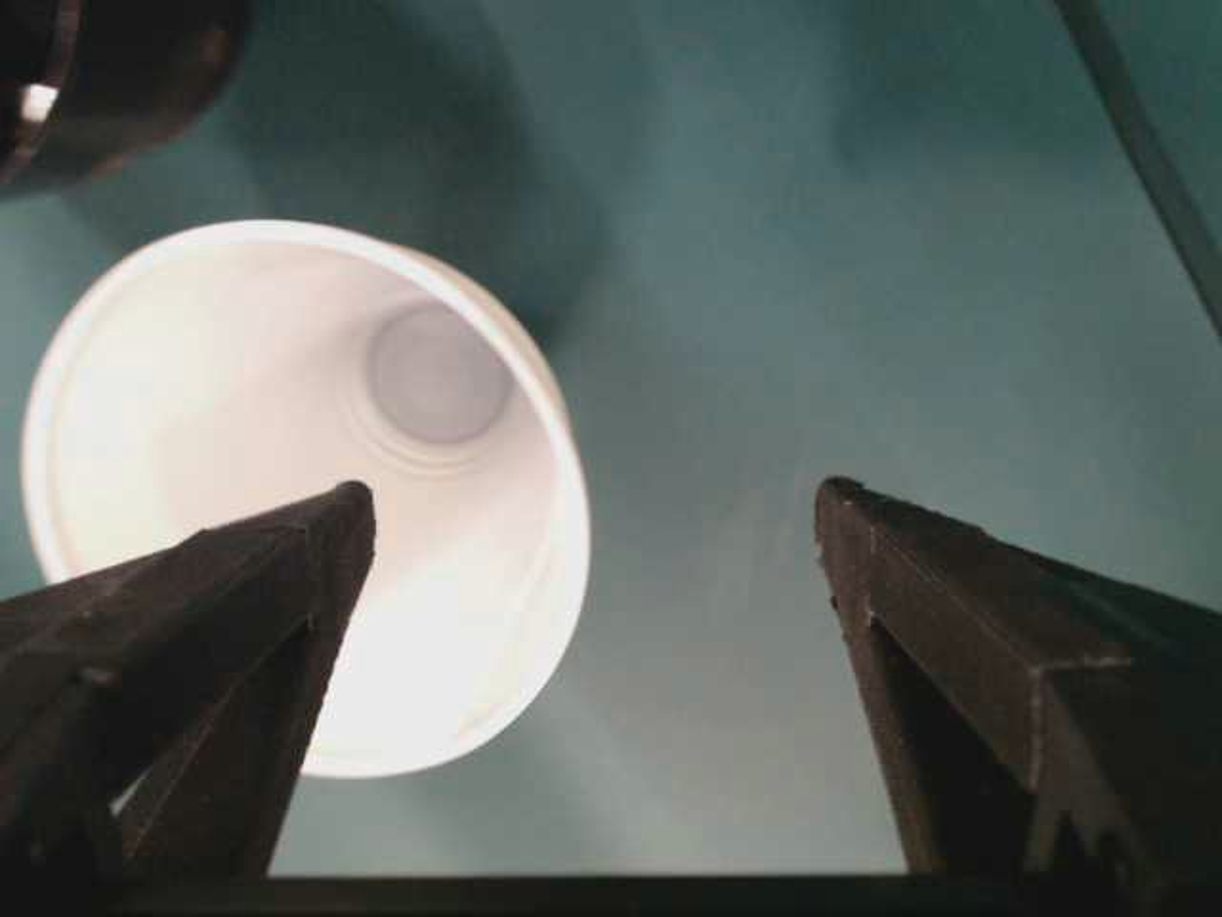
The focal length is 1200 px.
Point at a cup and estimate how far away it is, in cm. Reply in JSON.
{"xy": [285, 476], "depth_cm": 21.8}
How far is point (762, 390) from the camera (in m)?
0.229
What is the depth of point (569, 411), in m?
0.234
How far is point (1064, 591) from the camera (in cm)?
8.3
